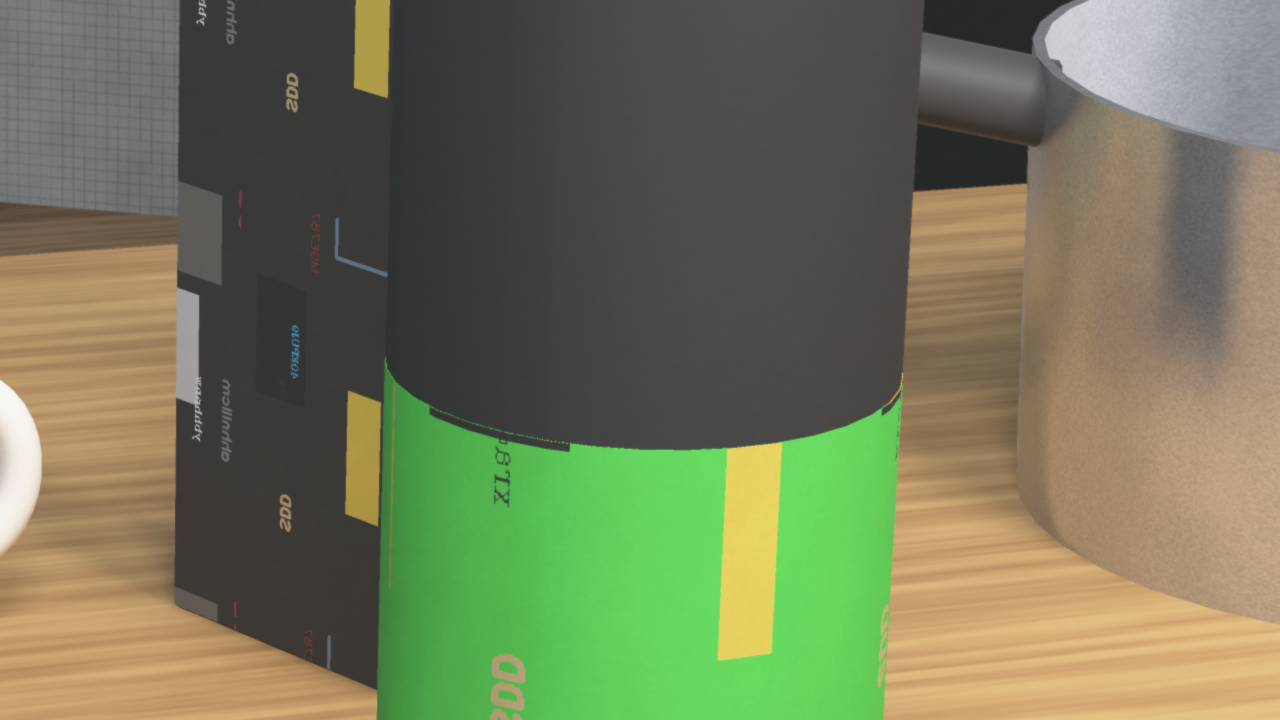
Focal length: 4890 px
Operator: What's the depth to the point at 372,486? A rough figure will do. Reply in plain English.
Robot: Looks like 108 cm.
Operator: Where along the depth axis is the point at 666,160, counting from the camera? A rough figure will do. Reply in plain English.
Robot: Looks like 77 cm.
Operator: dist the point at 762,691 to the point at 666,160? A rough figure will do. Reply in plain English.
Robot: approx 9 cm
